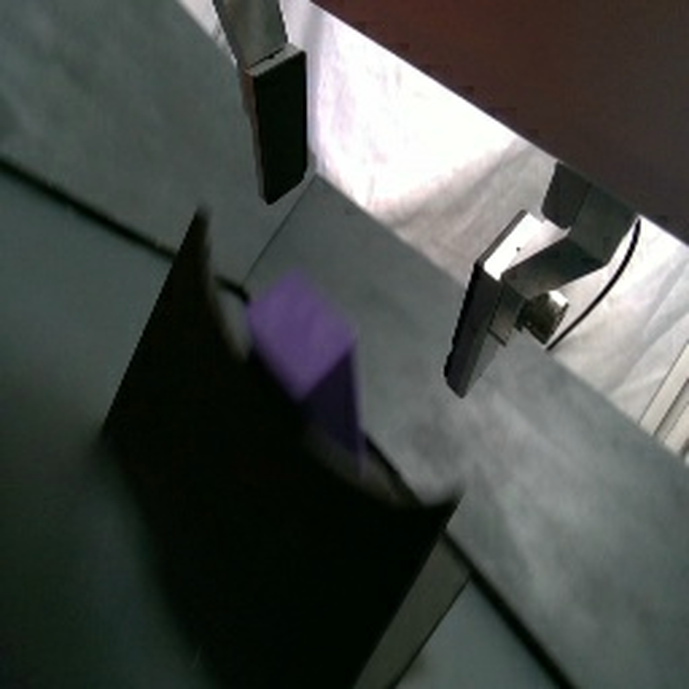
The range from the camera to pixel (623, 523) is 318 millimetres.
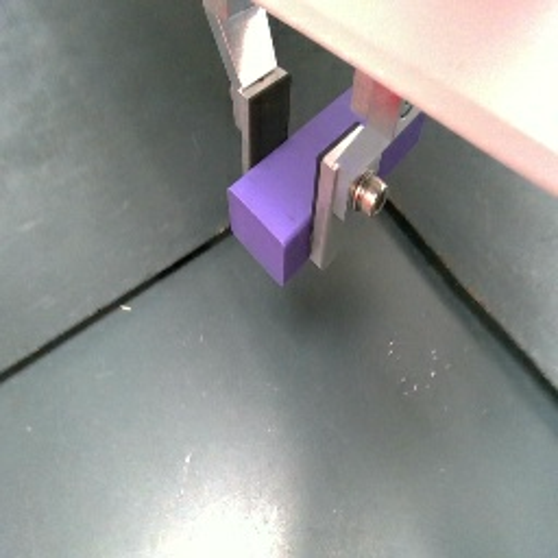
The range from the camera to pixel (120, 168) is 204 millimetres.
